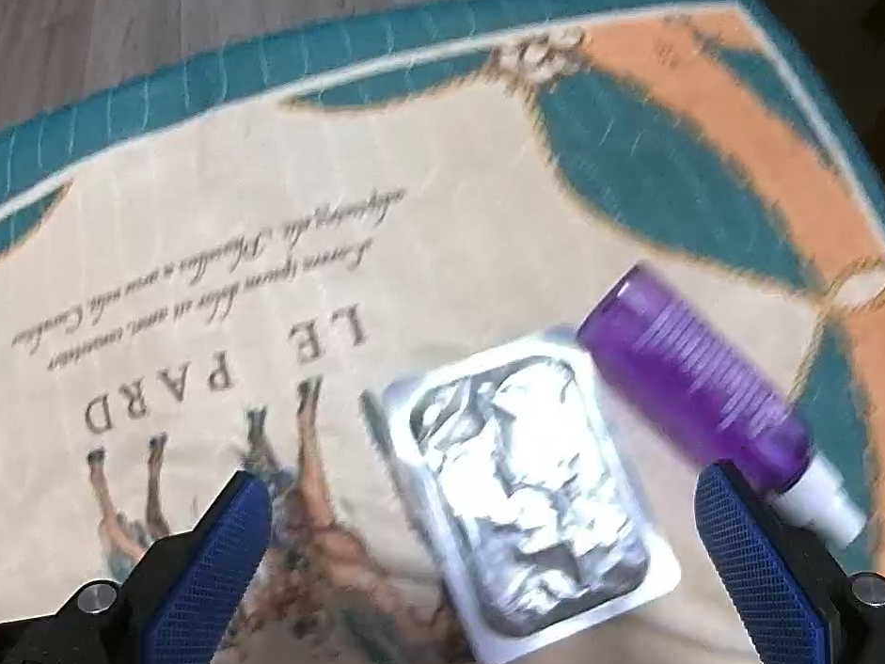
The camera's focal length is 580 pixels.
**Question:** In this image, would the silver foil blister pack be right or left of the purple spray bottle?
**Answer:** left

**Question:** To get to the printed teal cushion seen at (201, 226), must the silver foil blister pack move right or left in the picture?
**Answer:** left

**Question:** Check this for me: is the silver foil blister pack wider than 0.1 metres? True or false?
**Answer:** false

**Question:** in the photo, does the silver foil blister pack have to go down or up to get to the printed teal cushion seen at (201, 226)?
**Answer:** up

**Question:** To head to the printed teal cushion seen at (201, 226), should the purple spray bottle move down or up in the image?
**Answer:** up

